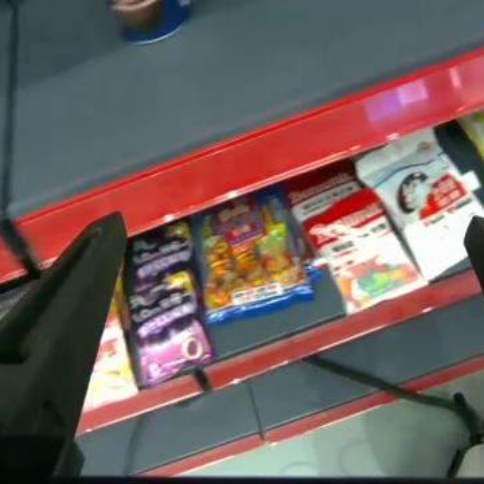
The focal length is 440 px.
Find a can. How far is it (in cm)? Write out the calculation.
Pixel: (160, 22)
Edges: (121, 22), (183, 22)
Size in the image = 183 - 121 = 62 px
Physical size ≈ 5.0 cm
Distance = focal length × physical size / size in the image = 440 × 5.0 / 62 = 35.5 cm
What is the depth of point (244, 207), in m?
0.72
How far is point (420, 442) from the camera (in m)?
0.98
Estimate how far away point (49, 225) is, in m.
0.30
